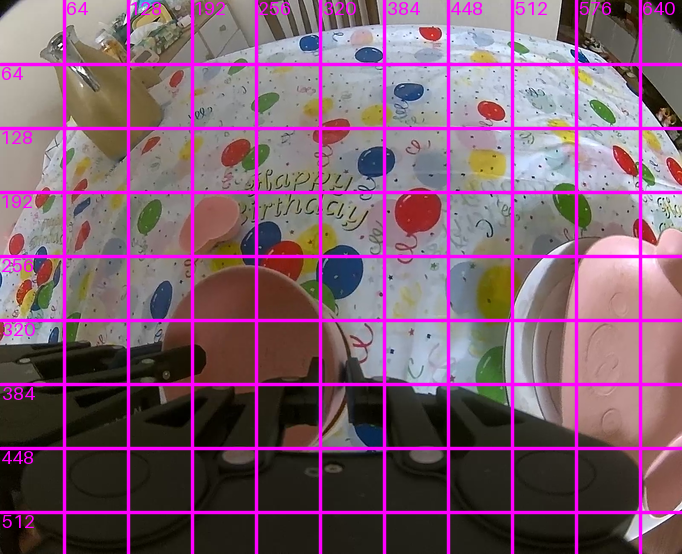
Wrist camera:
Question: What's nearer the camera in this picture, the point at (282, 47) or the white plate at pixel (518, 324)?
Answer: The white plate at pixel (518, 324)

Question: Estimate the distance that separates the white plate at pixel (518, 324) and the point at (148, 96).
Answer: 0.647 metres

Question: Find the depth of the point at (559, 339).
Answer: 0.193 metres

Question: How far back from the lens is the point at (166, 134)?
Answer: 0.425 metres

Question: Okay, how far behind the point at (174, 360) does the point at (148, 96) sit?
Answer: 0.274 metres

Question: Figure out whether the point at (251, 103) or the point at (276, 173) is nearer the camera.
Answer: The point at (276, 173)

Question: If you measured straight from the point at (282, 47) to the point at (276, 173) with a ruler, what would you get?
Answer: 0.340 metres

